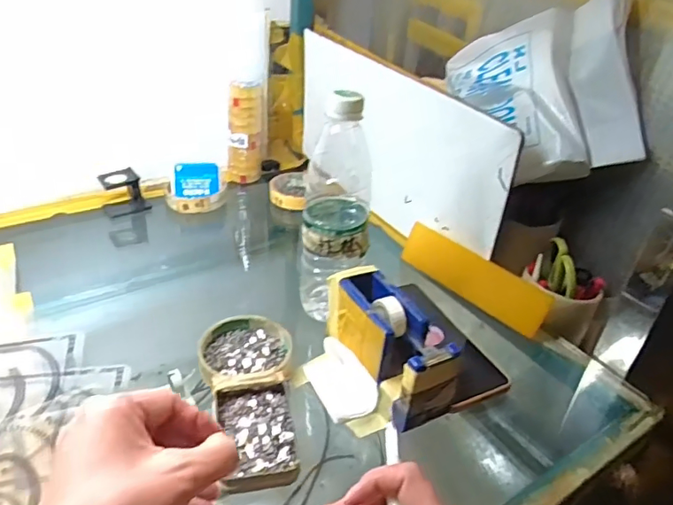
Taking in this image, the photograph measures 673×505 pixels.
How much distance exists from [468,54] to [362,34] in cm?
34.6

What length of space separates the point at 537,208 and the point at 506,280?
0.452 feet

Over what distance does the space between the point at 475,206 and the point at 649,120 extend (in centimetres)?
18.4

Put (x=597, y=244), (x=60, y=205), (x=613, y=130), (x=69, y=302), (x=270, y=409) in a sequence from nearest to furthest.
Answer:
1. (x=270, y=409)
2. (x=613, y=130)
3. (x=597, y=244)
4. (x=60, y=205)
5. (x=69, y=302)

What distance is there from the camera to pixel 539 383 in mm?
661

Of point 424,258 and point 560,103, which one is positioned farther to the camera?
point 424,258

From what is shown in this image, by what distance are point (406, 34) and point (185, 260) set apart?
0.520 metres

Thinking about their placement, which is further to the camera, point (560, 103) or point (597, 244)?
point (597, 244)

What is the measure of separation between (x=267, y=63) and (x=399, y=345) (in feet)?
1.826

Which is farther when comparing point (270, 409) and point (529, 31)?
point (529, 31)

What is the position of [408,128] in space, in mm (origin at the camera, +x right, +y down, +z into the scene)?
(91, -155, 660)

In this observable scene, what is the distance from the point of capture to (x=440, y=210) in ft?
2.096

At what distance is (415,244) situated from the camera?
640mm

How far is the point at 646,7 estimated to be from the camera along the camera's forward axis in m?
0.503

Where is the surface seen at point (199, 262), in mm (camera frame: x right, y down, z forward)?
(-231, 17, 889)

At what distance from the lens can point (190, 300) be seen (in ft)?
2.901

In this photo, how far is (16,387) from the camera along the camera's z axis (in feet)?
1.412

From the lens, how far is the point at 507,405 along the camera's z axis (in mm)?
675

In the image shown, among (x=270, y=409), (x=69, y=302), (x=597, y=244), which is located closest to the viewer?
(x=270, y=409)

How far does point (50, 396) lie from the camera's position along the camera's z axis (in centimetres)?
42.4

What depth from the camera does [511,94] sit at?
578 millimetres

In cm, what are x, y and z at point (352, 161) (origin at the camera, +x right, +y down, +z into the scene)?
(1.6, -8.7, 50.3)

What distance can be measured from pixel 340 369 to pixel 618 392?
27.1 cm
